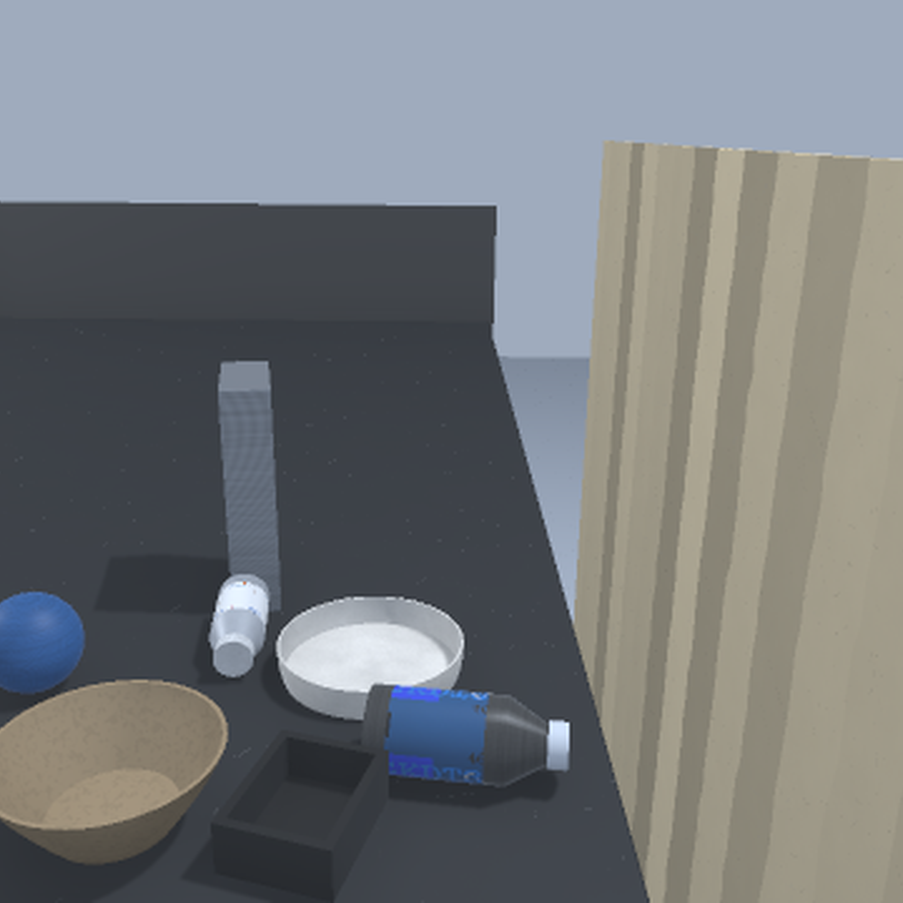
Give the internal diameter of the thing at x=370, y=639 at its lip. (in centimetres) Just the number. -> 14
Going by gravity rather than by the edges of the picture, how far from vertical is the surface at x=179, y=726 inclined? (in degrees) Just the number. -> 32
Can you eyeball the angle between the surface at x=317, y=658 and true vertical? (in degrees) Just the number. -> 90
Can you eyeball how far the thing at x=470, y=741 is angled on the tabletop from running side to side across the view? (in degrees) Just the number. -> 8
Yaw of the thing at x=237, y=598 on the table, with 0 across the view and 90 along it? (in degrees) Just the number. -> 83
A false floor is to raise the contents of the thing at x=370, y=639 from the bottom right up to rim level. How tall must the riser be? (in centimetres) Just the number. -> 2
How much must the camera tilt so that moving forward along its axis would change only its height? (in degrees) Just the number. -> 71
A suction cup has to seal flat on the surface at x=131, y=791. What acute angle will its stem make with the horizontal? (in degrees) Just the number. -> 90
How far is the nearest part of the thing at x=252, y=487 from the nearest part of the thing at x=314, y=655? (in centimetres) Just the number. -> 5
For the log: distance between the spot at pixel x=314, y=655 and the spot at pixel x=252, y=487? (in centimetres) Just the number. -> 15
